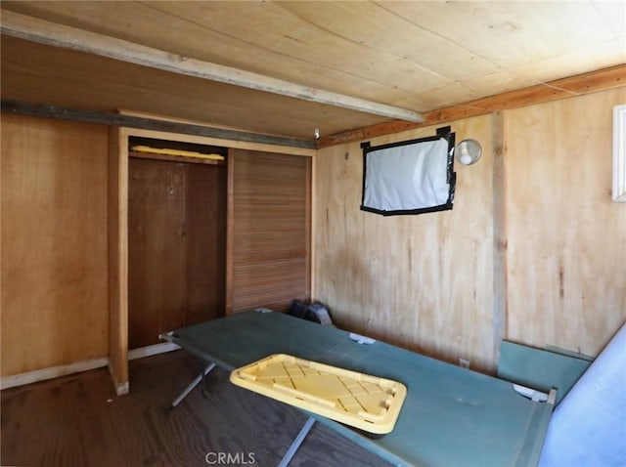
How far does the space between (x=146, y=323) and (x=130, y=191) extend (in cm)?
123

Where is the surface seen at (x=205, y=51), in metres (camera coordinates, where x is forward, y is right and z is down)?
(1.54, -0.49, -0.84)

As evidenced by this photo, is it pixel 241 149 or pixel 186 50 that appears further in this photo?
pixel 241 149

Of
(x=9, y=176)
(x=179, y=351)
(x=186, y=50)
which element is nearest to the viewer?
(x=186, y=50)

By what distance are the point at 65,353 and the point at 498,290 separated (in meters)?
3.31

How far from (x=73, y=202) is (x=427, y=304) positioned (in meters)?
2.93

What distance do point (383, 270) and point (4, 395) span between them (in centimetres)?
299

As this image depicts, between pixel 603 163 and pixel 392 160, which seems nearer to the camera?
pixel 603 163

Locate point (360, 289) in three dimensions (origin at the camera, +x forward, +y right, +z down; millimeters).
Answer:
(3059, 436, 517)

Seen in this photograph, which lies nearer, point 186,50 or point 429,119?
point 186,50

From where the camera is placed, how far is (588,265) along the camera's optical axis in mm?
1809

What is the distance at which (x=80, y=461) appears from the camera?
178 centimetres

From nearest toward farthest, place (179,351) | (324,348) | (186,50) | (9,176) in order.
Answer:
(186,50), (324,348), (9,176), (179,351)

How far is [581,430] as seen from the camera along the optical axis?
1295mm

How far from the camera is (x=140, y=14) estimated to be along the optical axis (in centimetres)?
123

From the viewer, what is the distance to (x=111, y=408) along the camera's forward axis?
2250 millimetres

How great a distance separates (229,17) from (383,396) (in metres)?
1.66

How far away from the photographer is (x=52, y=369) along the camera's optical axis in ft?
8.70

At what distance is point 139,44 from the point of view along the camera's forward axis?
1458 millimetres

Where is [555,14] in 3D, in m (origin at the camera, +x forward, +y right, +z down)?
(1.22, 0.88, -0.80)

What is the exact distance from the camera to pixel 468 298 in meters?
2.31

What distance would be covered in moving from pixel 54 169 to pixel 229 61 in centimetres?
193

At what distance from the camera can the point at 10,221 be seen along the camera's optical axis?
8.09 ft
